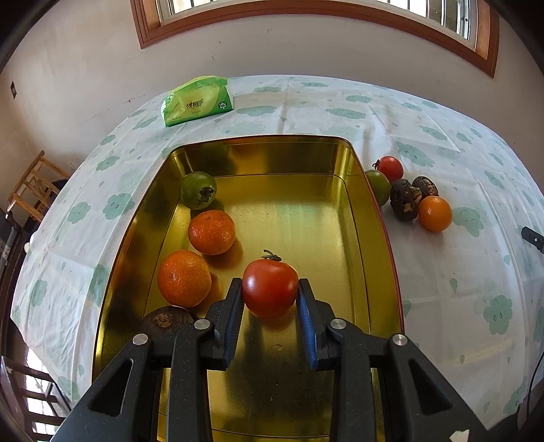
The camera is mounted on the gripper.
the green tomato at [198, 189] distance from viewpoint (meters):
0.175
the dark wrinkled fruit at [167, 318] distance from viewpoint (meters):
0.117
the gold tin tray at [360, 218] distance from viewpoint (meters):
0.158
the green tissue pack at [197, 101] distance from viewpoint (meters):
0.306
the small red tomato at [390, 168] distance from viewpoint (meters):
0.188
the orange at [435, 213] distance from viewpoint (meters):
0.147
